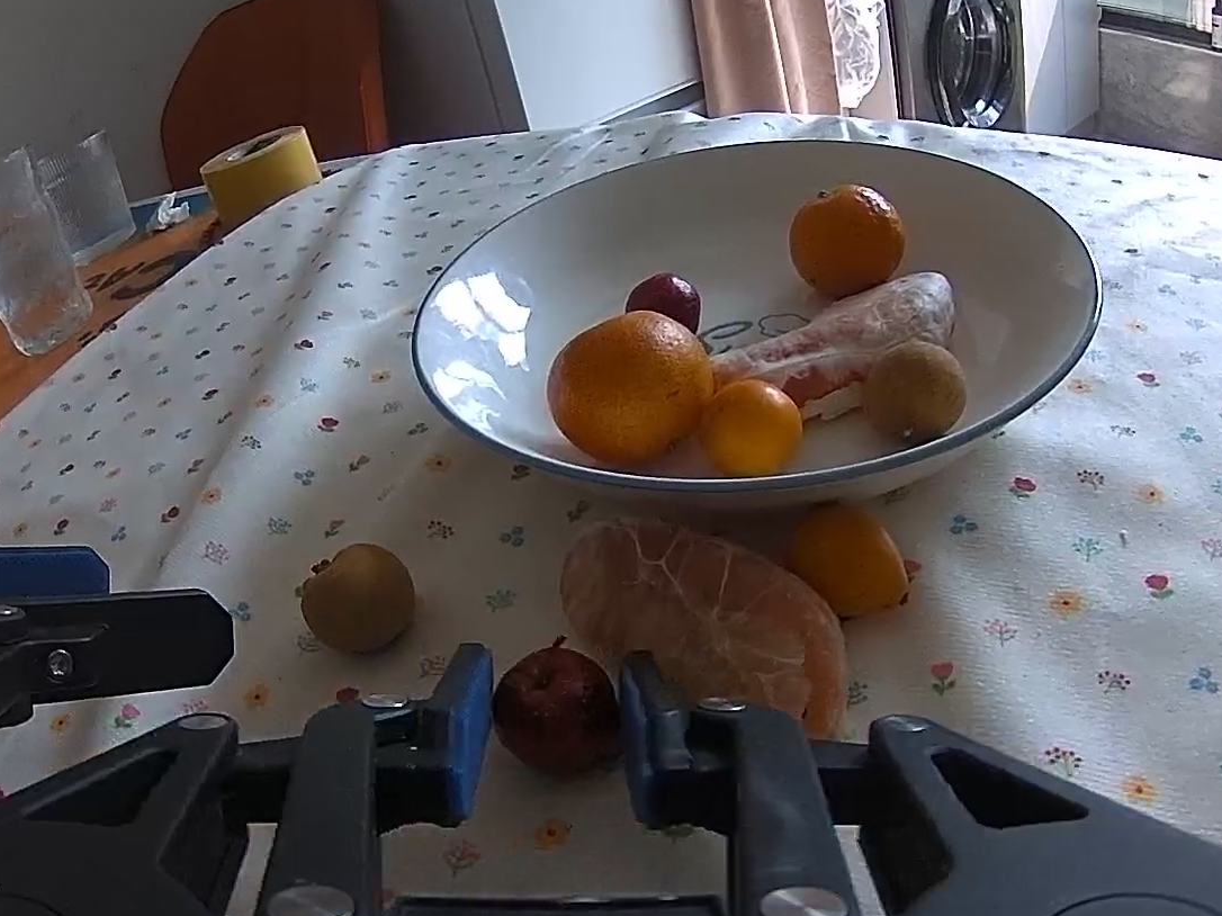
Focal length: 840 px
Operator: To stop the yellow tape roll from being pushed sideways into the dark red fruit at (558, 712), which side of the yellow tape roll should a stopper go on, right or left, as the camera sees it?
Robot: Right
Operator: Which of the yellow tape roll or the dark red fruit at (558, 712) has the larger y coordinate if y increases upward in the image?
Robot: The yellow tape roll
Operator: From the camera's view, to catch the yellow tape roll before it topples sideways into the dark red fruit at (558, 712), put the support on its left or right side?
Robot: Right
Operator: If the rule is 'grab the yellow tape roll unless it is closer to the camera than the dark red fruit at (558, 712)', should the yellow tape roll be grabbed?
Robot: Yes
